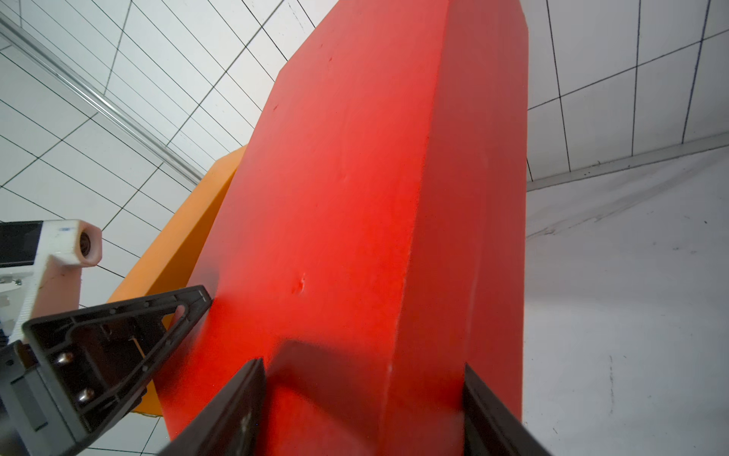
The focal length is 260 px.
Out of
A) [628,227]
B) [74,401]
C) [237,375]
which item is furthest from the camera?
[628,227]

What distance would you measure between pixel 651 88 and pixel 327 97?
465 millimetres

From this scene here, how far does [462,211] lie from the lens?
0.091m

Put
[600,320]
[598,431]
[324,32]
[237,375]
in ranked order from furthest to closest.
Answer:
[600,320]
[598,431]
[324,32]
[237,375]

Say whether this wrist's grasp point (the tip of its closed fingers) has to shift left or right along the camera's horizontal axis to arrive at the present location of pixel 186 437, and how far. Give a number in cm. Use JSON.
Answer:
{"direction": "left", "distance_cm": 4.2}

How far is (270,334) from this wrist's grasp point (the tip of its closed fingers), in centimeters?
4.0

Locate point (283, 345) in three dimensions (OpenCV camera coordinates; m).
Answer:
(-0.029, 0.043, 0.099)

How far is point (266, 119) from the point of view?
25.2cm

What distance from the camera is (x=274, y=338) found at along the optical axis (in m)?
0.105

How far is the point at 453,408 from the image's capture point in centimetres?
7.6

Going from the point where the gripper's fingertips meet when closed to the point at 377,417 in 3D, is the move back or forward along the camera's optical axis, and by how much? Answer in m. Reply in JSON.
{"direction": "back", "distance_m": 0.033}

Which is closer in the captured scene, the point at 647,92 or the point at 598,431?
the point at 598,431

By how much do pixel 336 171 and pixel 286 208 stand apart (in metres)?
0.044

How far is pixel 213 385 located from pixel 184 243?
0.233 metres

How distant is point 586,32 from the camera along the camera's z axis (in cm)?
31.6

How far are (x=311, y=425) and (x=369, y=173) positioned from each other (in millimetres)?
79

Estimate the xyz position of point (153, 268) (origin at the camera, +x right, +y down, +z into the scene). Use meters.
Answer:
(-0.265, 0.050, 0.331)

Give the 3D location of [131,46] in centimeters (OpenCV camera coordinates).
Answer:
(-44.9, -33.6, 50.6)

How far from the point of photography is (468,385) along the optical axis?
7.9 centimetres

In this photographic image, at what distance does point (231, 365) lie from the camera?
124mm

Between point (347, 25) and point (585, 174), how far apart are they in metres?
0.472

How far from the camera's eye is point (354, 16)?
0.604ft

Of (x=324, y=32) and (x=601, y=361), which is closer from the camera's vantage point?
(x=324, y=32)

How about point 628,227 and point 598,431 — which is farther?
point 628,227

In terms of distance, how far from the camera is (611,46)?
0.321 metres

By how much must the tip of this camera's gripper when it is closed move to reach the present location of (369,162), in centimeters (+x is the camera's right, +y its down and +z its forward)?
(0.4, -7.4, 0.6)

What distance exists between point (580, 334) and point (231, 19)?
26.35 inches
